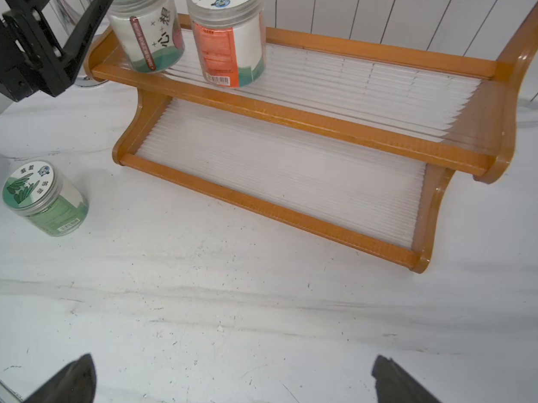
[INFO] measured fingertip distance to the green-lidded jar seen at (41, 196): 41.3 centimetres.
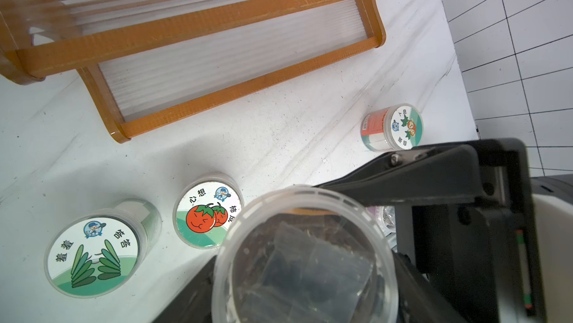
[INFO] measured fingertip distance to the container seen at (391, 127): 32.7 centimetres.
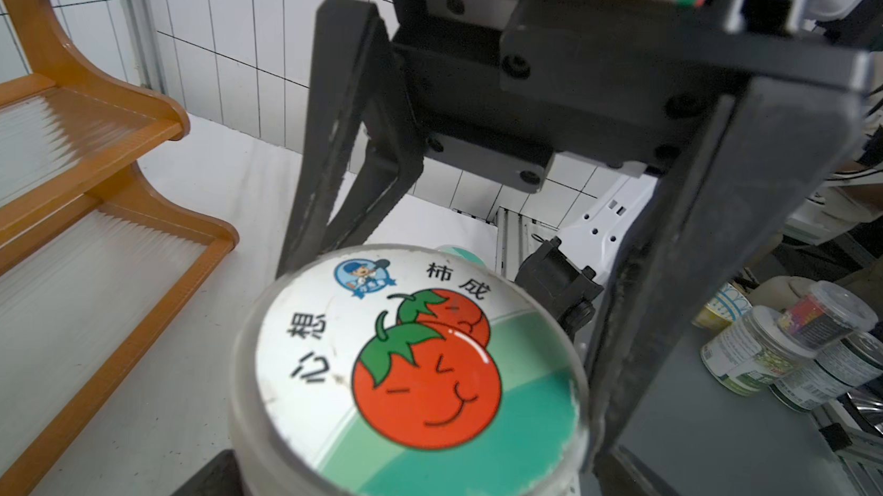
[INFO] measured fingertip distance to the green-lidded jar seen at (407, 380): 3.4 centimetres.
